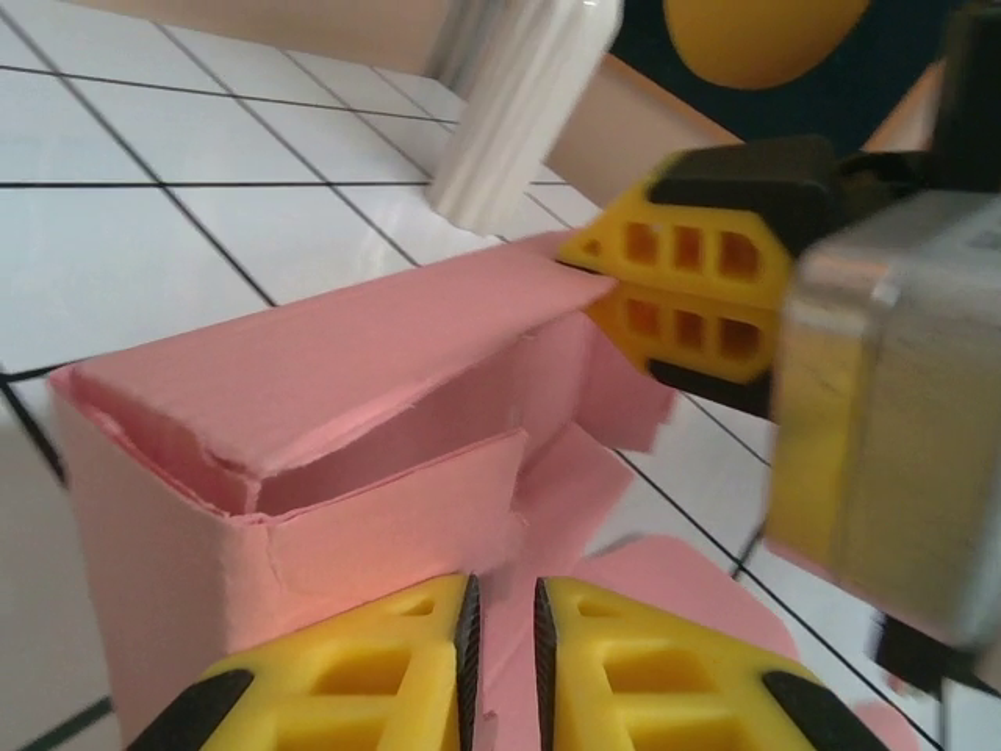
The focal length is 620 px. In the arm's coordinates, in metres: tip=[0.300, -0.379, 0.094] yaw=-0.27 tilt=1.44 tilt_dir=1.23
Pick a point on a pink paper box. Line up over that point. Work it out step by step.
Pink paper box: at (283, 465)
Going straight down, the gripper lands at: (506, 604)
Error right in the image ≈ -0.038 m
Error up in the image ≈ -0.012 m (as if seen from straight overhead; perspective puts the point's pixel above the landing spot)
Image right, in the arm's axes = (cos(yaw), sin(yaw)) = (cos(-0.27), sin(-0.27)) = (0.964, -0.267)
Image up, in the arm's axes = (-sin(yaw), cos(yaw)) = (0.267, 0.964)
Move = error right × image right + error up × image up = -0.038 × (0.964, -0.267) + (-0.012) × (0.267, 0.964) = (-0.040, -0.001) m
Target = tip + move = (0.300, -0.379) + (-0.040, -0.001) = (0.260, -0.380) m
Length of the move = √((-0.040)² + (-0.001)²) = 0.040 m
Lined up already (within 0.02 m)? 0.040 ≥ 0.02, so no
